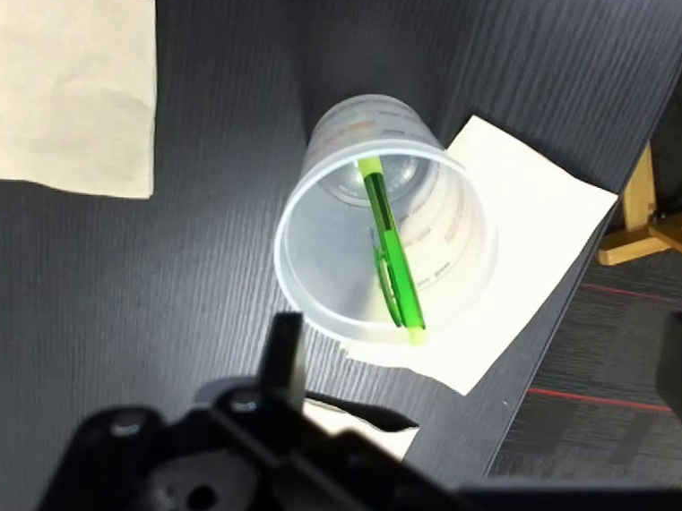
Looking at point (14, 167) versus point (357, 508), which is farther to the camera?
point (14, 167)

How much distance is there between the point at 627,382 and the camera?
1691 mm

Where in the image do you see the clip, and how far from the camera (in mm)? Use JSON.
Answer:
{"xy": [387, 296], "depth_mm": 304}

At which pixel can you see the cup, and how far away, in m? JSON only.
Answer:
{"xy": [324, 261], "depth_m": 0.326}

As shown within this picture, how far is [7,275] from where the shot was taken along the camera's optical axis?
390 millimetres

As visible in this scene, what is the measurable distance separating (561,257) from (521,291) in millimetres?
32

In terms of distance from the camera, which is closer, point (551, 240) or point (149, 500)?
point (149, 500)

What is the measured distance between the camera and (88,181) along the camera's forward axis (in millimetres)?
358

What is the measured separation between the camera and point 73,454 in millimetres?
101

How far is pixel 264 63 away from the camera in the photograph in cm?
33.1

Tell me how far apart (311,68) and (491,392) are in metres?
0.255

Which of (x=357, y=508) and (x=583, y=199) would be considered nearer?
(x=357, y=508)

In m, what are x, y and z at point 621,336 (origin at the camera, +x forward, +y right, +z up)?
(1.616, 0.697, -0.203)

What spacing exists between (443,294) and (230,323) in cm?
16.2

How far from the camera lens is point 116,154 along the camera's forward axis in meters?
0.350

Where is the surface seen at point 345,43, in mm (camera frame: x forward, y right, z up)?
(328, 2, 106)

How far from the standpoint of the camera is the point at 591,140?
0.363 meters

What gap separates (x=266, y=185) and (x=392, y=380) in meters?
0.165

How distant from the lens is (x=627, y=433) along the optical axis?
1787mm
